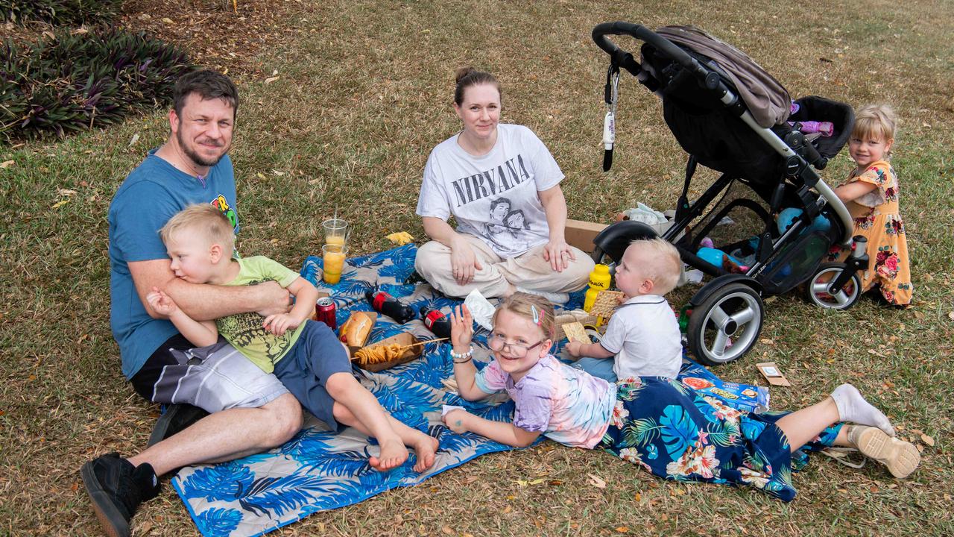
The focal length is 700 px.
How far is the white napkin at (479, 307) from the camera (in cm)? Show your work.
Edges: (464, 298), (493, 326)
Real size ≈ 24.8 cm
Size in the image = √((493 - 464)² + (326 - 298)²) = 40 px
Depth = focal length × real size / size in the image = 700 × 24.8 / 40 = 434.0 cm
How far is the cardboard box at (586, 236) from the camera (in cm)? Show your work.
Edges: (567, 220), (607, 226)
Real size ≈ 31.2 cm
Size in the image = √((607 - 567)² + (226 - 220)²) = 40 px
Depth = focal length × real size / size in the image = 700 × 31.2 / 40 = 546.0 cm
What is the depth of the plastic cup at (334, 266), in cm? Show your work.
Edges: (334, 245), (334, 284)
Real size ≈ 27.1 cm
Size in the image = 284 - 245 = 39 px
Depth = focal length × real size / size in the image = 700 × 27.1 / 39 = 486.4 cm
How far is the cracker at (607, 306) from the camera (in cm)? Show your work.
Edges: (614, 290), (601, 318)
Real size ≈ 18.9 cm
Size in the image = √((614 - 601)² + (318 - 290)²) = 31 px
Depth = focal length × real size / size in the image = 700 × 18.9 / 31 = 426.8 cm
